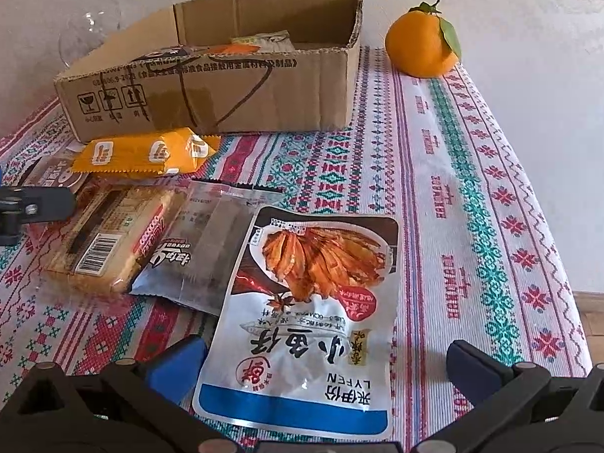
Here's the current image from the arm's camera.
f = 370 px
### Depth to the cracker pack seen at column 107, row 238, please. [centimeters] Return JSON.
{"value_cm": 16.6}

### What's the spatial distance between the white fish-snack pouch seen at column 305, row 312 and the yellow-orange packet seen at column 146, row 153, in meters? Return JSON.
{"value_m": 0.120}

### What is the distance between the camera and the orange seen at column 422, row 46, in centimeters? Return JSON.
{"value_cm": 33.5}

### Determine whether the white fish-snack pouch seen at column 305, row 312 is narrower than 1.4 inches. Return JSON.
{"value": false}

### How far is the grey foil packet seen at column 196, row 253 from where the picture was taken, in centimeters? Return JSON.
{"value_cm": 16.5}

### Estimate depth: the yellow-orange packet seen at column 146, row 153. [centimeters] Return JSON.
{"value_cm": 17.5}

